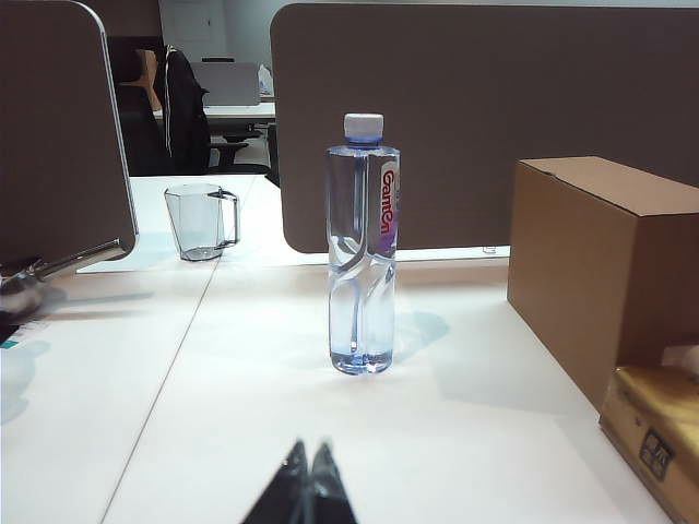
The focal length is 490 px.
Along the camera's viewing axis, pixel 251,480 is 34.6 cm out.
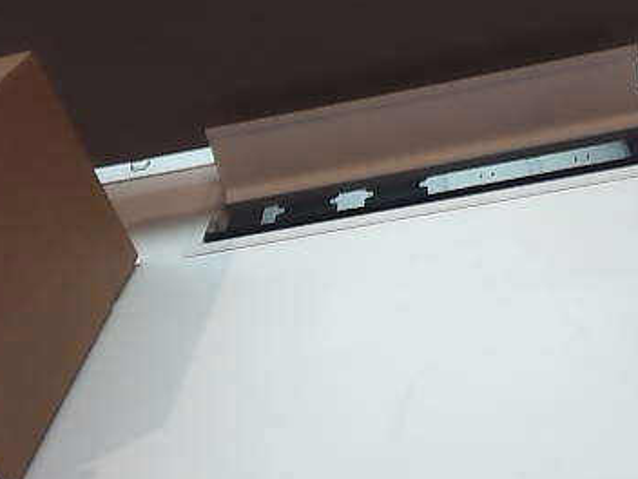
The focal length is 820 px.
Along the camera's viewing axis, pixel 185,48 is 72.7 cm out.
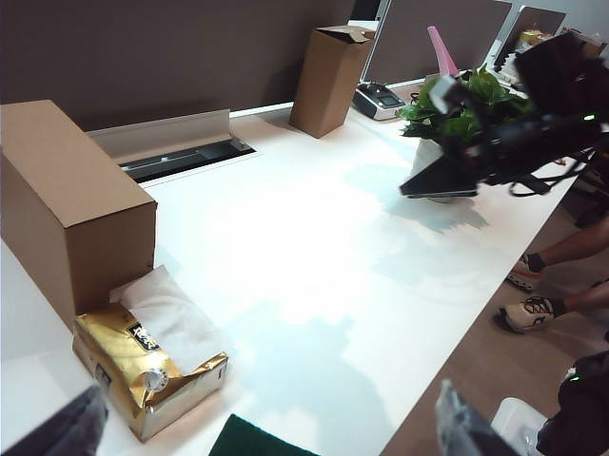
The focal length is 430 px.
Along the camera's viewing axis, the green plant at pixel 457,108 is 47.8 cm out.
